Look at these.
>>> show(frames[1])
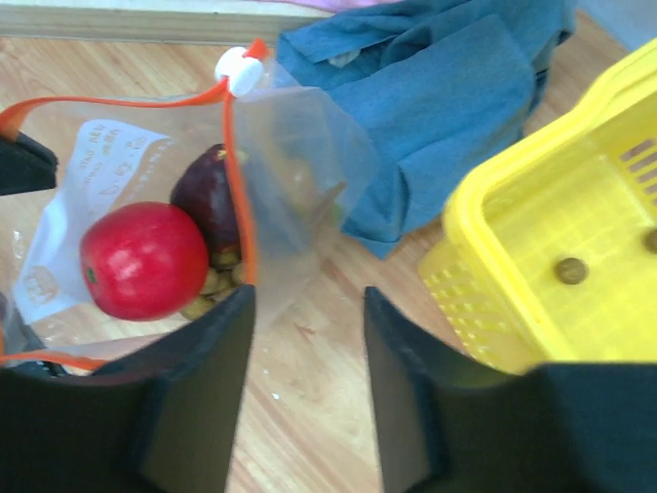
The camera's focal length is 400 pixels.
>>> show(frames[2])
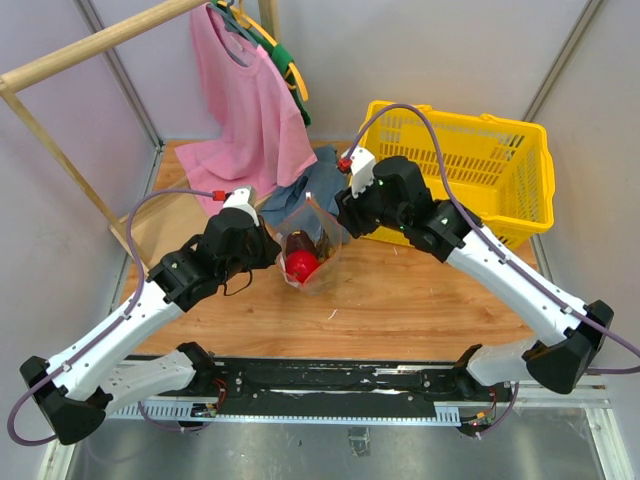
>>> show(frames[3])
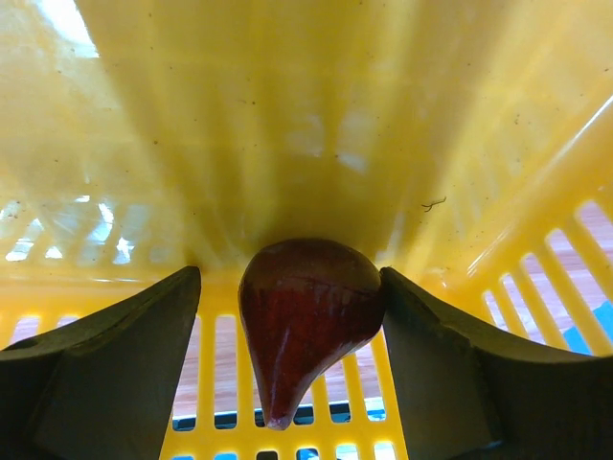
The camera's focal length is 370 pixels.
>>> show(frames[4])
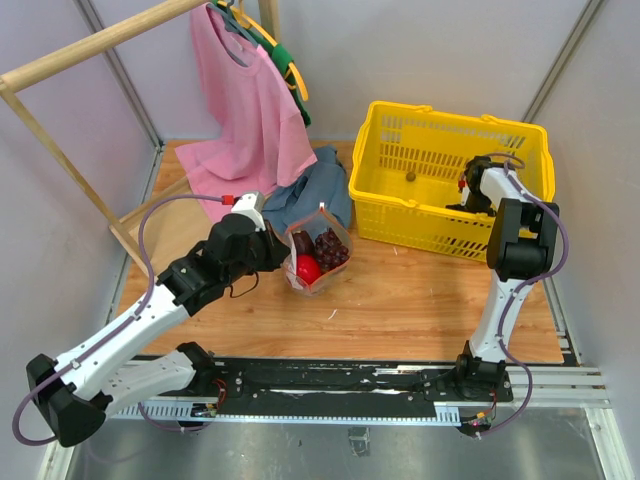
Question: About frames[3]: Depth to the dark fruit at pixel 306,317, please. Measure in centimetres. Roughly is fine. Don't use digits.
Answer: eleven centimetres

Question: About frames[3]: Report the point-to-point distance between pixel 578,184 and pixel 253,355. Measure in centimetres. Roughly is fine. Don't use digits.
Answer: eleven centimetres

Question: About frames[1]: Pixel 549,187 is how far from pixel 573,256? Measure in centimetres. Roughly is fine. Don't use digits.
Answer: eight centimetres

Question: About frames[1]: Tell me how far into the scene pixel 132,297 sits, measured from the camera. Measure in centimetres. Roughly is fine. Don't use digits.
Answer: twenty-four centimetres

